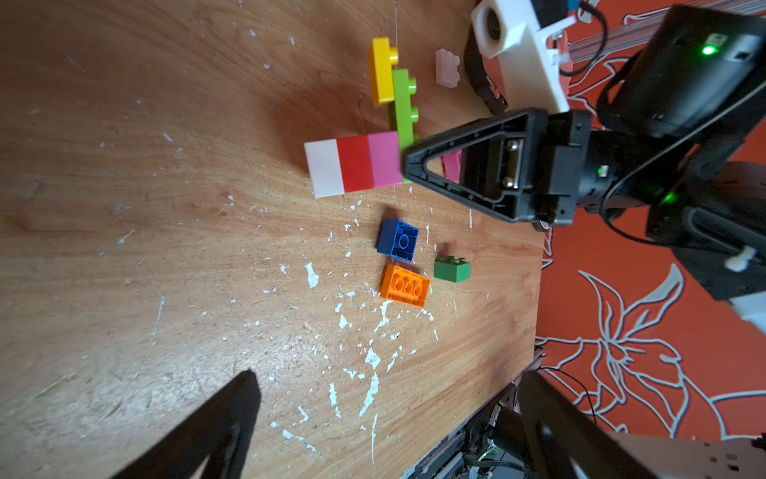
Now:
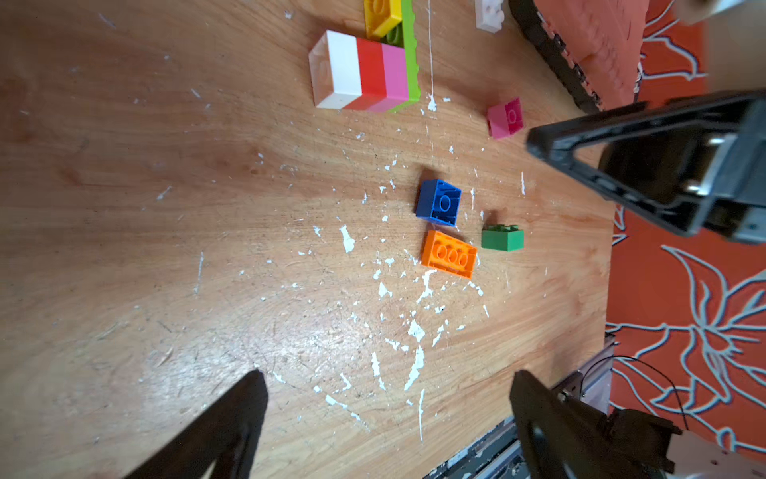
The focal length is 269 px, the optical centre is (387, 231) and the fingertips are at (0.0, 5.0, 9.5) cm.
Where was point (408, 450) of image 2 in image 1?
[360, 474]
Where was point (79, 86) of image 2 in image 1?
[39, 129]
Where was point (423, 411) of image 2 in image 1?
[376, 435]
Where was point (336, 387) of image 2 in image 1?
[293, 421]
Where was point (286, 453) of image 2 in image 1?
out of view
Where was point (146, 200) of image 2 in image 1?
[105, 245]
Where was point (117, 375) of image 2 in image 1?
[56, 433]
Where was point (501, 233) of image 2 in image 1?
[451, 266]
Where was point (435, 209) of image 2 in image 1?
[395, 246]
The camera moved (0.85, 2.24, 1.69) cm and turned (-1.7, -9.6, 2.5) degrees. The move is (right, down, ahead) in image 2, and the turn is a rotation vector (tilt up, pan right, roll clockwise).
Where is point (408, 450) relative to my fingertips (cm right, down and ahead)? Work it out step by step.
In image 1: (360, 474)
Lens distortion: small, but non-square pixels can throw off triangulation
Depth ≈ 25.7 cm
Right of the camera ≈ 2.0 cm
Down from the camera ≈ 19.6 cm
From the fingertips = (right, down, depth) − fingertips = (2.0, 19.6, 25.7) − (0.0, 5.0, 9.5) = (2.0, 14.6, 16.2) cm
If I closed now, would that point be between the fingertips? no
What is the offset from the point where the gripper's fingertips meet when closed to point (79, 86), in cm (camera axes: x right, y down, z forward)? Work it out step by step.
In image 1: (39, 129)
Lens distortion: small
Corrected for the turn = (39, 129) rotated by (1.7, 9.6, -2.5) degrees = (133, 150)
Shift in y = 150 − 86 = 64 px
Pixels from centre = 150 − 231 = -81 px
Depth = (focal length × move down − pixels from centre × move ahead) ÷ shift = (269 × 2.24 − (-81) × 1.69) ÷ 64 = (602.56 − (-136.89)) ÷ 64 = 739.45 ÷ 64 = 11.6 cm
Right of the camera ≈ -13.3 cm
Down from the camera ≈ -5.9 cm
From the fingertips = (right, down, depth) − fingertips = (-13.3, -5.9, 11.6) − (0.0, 5.0, 9.5) = (-13.3, -10.9, 2.1) cm
If I closed now, would that point be between the fingertips? no
